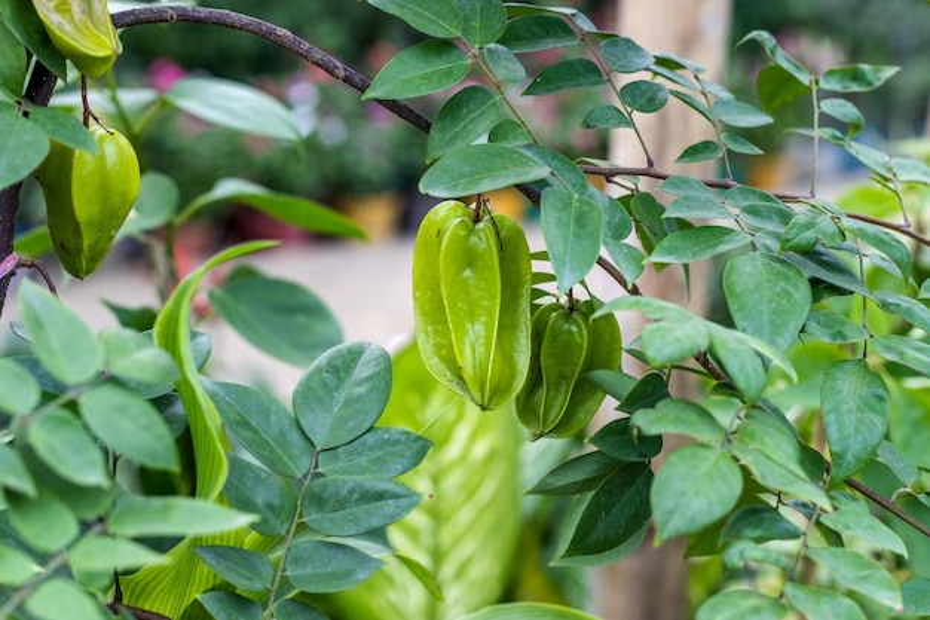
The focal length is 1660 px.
To pick up the yellow-green fruit @ (473, 302), how wide is it across? Answer in mm. Digits only.

55

Determine the length of the yellow-green fruit @ (473, 302). Answer in mm. Digits only.

97

What depth does the camera see the green plant stem @ (288, 540) at? Answer in mm. Digits only.

762

I'd like the distance from the camera to the yellow-green fruit @ (473, 302). Answer in mm. Digits only.

773

